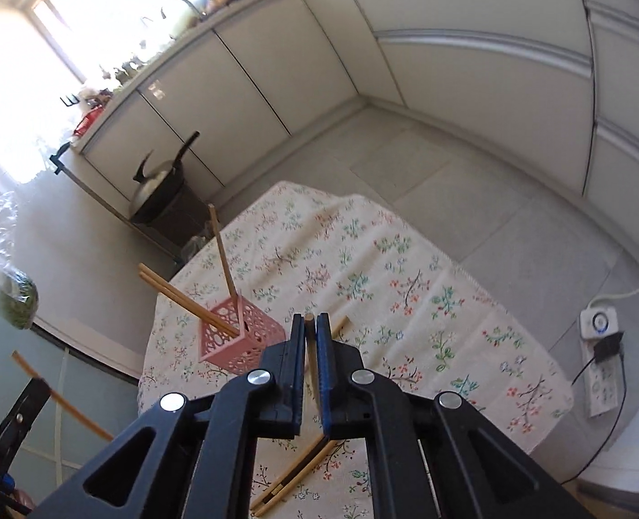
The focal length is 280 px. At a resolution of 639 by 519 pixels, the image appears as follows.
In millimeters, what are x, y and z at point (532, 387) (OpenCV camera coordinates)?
(217, 130, 198)

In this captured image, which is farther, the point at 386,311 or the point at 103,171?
the point at 103,171

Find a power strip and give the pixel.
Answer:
(602, 368)

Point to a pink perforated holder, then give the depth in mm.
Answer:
(244, 338), 290 mm

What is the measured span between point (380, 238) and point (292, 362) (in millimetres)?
338

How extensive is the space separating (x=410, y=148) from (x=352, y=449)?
958 millimetres

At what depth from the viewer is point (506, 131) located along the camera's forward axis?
0.546 m

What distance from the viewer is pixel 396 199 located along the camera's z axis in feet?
2.681

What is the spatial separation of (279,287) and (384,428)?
40.5cm

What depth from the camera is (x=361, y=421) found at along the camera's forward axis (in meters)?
0.063

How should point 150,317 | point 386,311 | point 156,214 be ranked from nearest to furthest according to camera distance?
point 386,311
point 150,317
point 156,214

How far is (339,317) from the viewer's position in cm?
36.6

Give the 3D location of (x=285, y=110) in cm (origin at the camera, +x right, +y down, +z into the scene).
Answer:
(-15.6, -69.4, 116.1)

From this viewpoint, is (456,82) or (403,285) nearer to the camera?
(403,285)

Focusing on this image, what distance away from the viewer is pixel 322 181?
3.496 ft

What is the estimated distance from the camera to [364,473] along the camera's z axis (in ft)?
0.757

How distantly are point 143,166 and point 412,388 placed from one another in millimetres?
1234

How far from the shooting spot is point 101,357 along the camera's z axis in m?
0.463

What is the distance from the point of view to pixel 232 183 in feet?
4.271

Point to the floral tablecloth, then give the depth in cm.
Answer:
(361, 273), 39.0 cm
